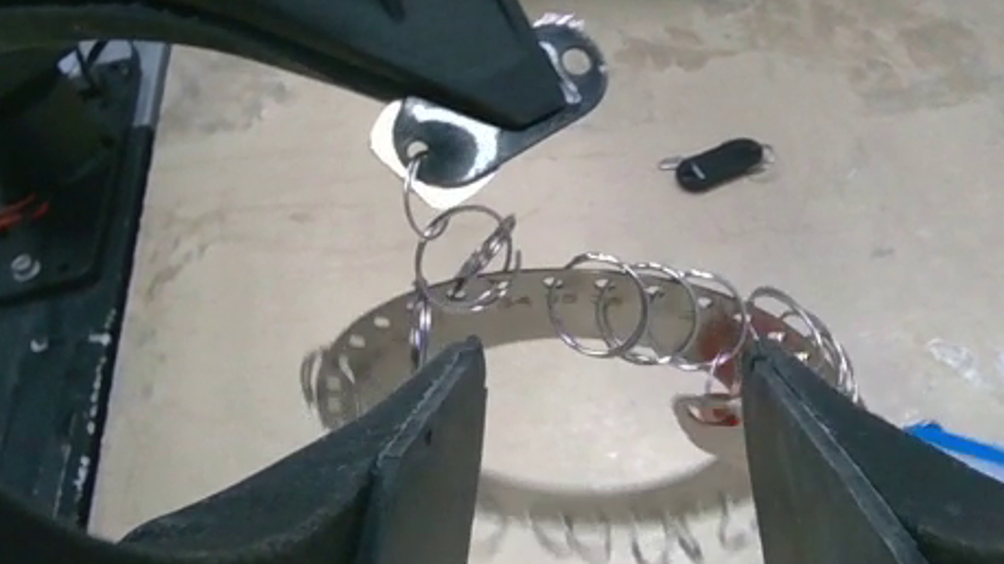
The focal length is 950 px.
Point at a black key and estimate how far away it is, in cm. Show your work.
Location: (718, 165)
Endpoints: (674, 179), (768, 150)
Size in pixels = √((768 − 674)² + (179 − 150)²) = 98 px
Real size ≈ 5.2 cm
Distance = focal length × real size / size in pixels = 950 × 5.2 / 98 = 50.4 cm
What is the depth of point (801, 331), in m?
0.416
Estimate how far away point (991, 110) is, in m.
0.506
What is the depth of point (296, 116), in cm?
58.0
